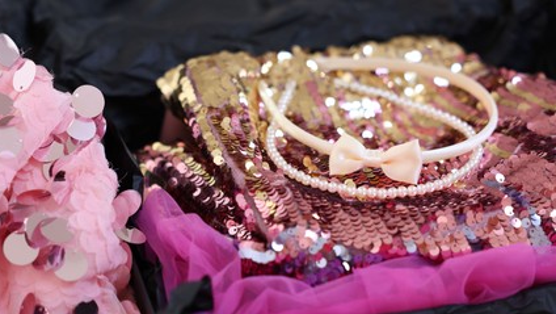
Prompt: Tell me how far it is between the bow on headband located at (386, 160) and point (104, 241). Answer in centimeters.
Response: 16.9

Prompt: I need to know: is point (243, 30) nearer the camera than point (400, 283) is?
Response: no

Prompt: Find the depth of the bow on headband located at (386, 160). Answer in centimeters.
Response: 63.6

Prompt: What distance separates point (369, 178) from the camera? Answer in centimeters.
Response: 64.3

Prompt: Compute the depth of point (104, 241) in camera coordinates. Answer in centimeters.
Response: 58.0

